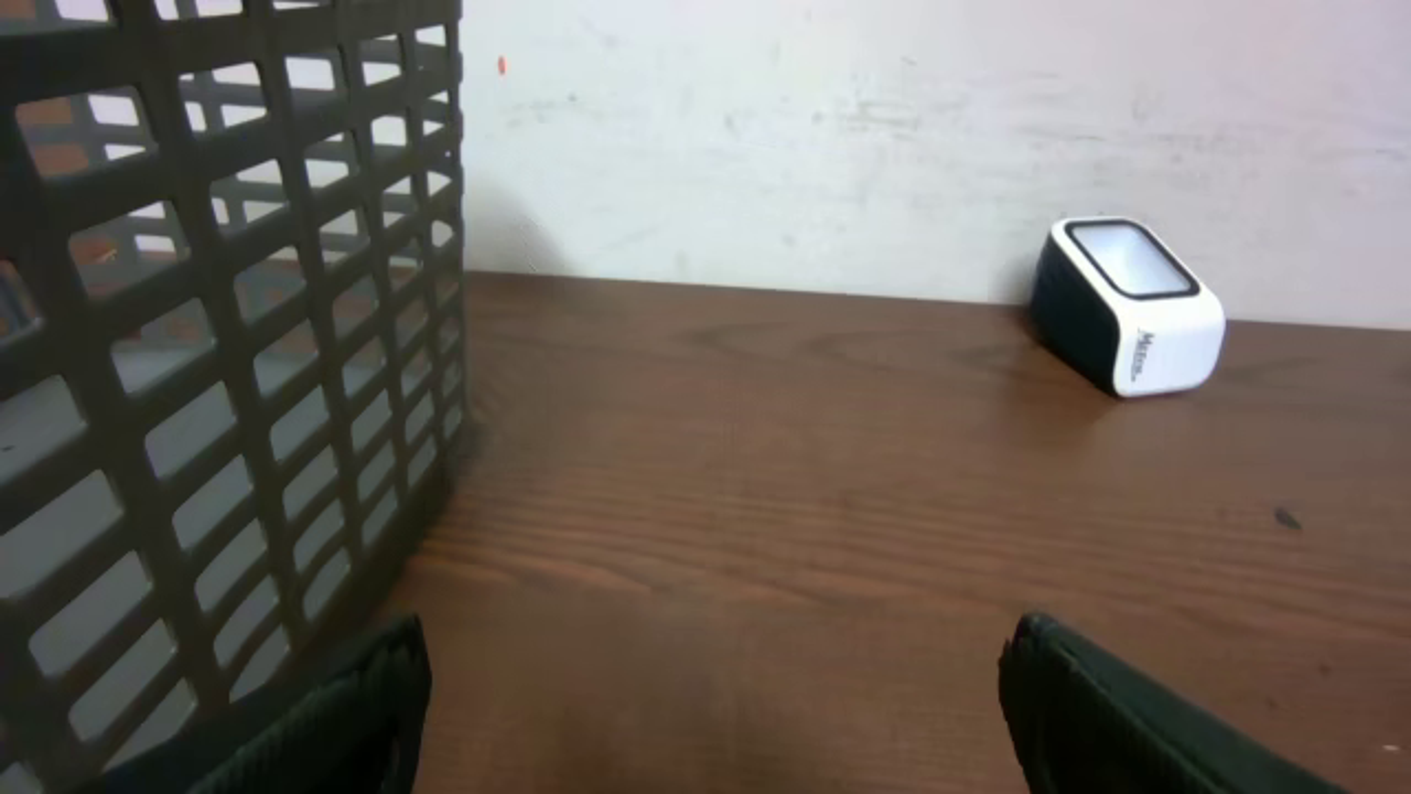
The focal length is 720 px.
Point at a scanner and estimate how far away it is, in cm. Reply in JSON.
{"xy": [1129, 307], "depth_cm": 45.9}
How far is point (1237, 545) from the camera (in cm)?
36.2
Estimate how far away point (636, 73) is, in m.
0.53
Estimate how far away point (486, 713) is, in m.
0.27
